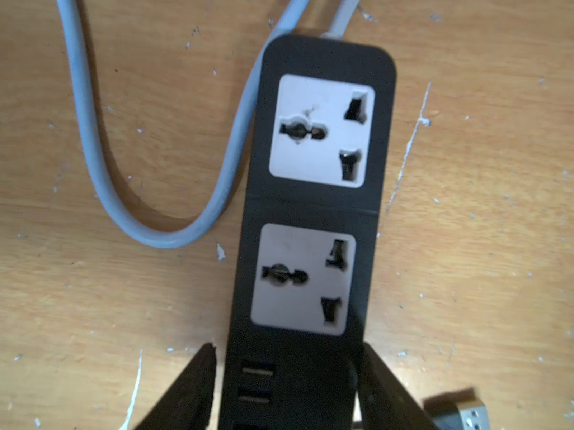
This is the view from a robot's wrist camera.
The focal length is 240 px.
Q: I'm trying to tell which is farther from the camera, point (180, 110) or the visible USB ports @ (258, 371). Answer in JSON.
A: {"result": "point (180, 110)"}
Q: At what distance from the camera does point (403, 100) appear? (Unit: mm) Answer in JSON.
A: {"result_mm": 114}
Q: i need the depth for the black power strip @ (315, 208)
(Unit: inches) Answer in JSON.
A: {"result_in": 3}
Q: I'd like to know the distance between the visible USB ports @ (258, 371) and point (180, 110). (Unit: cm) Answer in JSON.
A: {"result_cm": 11}
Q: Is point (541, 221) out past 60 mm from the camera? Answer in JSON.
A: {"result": true}
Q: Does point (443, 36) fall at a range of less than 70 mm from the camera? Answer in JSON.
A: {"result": false}
